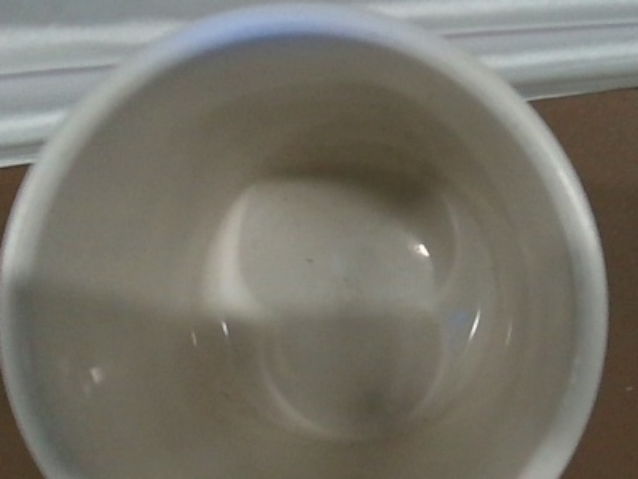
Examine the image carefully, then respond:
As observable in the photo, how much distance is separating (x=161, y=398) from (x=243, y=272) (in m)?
0.055

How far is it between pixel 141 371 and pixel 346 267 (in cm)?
6.9

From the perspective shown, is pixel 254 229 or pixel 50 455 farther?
pixel 254 229

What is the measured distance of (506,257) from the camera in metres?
0.143

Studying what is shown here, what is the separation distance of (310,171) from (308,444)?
76mm

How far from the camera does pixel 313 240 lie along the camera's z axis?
181 millimetres

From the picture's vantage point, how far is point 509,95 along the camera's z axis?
0.098 metres

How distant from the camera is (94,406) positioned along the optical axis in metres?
0.113

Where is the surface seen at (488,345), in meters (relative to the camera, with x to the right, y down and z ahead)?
(0.045, 0.028, 0.160)

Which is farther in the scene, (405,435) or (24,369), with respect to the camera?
(405,435)

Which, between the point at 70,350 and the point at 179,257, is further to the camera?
the point at 179,257

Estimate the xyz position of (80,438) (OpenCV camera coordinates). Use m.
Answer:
(-0.039, 0.033, 0.105)

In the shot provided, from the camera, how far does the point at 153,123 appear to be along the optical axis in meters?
0.117

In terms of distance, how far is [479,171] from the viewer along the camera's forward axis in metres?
0.128

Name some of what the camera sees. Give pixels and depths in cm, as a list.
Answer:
- mug (308, 312): 18.2 cm

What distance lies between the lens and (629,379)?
0.687 ft

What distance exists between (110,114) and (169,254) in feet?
0.166

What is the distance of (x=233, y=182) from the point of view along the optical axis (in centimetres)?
16.5
